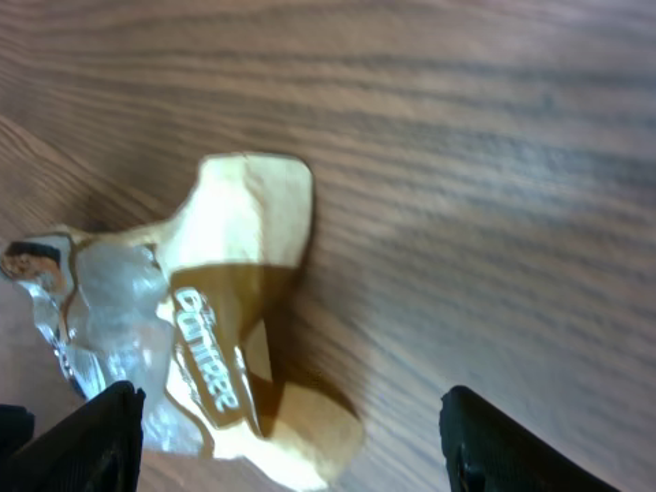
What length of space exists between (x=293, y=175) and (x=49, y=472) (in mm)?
135

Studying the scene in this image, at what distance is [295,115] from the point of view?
7.21 inches

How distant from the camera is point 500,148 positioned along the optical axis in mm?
148

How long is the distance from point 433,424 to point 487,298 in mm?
58

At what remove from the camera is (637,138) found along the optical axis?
130mm

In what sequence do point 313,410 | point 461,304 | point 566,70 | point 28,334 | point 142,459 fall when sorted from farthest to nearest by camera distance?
point 28,334
point 142,459
point 313,410
point 461,304
point 566,70

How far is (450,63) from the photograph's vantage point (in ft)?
0.493

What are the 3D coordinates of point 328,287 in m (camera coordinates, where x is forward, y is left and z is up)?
(0.191, 0.000, -0.018)

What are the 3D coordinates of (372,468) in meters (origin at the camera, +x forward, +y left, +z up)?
(0.198, -0.019, -0.099)

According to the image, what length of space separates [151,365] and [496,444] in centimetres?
19.2

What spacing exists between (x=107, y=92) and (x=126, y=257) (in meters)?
0.094

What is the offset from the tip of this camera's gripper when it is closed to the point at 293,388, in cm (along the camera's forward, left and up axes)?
(9.4, 1.0, -2.7)

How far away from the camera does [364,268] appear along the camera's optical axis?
18.1 centimetres

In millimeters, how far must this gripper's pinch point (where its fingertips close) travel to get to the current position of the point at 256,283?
79

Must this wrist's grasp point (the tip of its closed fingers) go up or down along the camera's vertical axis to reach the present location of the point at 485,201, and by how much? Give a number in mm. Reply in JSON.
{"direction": "up", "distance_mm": 49}

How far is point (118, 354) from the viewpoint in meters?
0.234

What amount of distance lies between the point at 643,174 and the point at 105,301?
24.3 centimetres

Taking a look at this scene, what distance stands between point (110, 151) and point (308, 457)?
0.640 ft

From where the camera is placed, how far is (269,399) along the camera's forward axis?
179 millimetres

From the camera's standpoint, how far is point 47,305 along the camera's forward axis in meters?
0.256

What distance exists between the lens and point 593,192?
13.8 cm

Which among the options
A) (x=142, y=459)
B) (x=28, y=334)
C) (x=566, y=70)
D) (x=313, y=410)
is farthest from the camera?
(x=28, y=334)

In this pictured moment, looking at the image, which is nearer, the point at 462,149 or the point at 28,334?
the point at 462,149

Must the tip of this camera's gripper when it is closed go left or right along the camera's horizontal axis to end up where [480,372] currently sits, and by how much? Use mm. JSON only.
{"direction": "right", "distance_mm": 61}

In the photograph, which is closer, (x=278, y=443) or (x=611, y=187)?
(x=611, y=187)

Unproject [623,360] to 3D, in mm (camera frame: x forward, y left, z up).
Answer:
(142, -92, -35)

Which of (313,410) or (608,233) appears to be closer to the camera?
(608,233)
